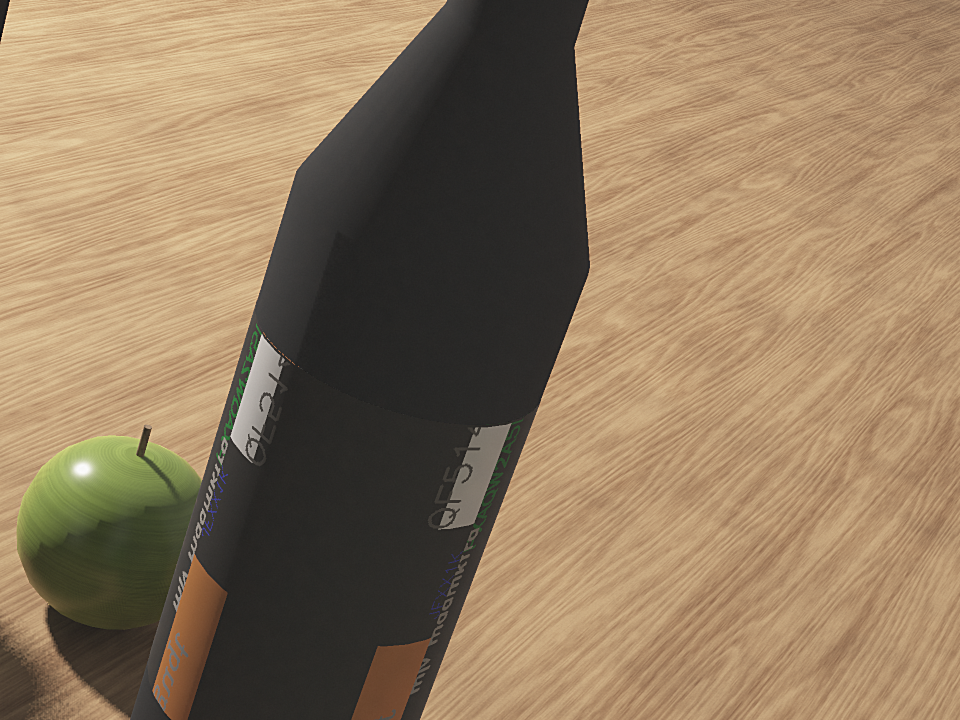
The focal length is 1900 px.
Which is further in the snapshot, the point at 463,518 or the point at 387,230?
the point at 463,518

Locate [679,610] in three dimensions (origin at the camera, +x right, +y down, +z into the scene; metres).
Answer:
(0.076, 0.095, 0.721)

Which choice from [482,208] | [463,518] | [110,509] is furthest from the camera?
[110,509]

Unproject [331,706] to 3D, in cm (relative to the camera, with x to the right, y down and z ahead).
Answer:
(-3.8, 8.8, 48.2)

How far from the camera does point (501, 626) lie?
67.0 cm

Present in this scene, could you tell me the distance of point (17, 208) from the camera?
0.85 m

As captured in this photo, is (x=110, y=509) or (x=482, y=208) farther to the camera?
(x=110, y=509)

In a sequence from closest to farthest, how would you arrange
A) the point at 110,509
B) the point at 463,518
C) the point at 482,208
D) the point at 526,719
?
the point at 482,208, the point at 463,518, the point at 110,509, the point at 526,719

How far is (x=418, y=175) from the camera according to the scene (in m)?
0.43

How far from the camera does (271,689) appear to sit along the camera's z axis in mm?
480

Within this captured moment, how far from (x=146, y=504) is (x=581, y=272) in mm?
177

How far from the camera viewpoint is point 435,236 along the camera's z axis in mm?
432

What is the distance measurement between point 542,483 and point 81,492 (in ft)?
0.85

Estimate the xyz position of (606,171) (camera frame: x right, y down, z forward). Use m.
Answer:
(0.079, -0.118, 1.191)

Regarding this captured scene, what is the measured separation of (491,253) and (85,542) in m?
0.19

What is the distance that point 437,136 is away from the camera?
0.43m

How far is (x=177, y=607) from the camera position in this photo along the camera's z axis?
0.49m

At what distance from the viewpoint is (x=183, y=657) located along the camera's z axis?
49.2cm

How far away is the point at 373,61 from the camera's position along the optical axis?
48.91 inches

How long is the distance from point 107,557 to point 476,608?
16.0 centimetres

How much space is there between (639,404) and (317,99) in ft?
1.15
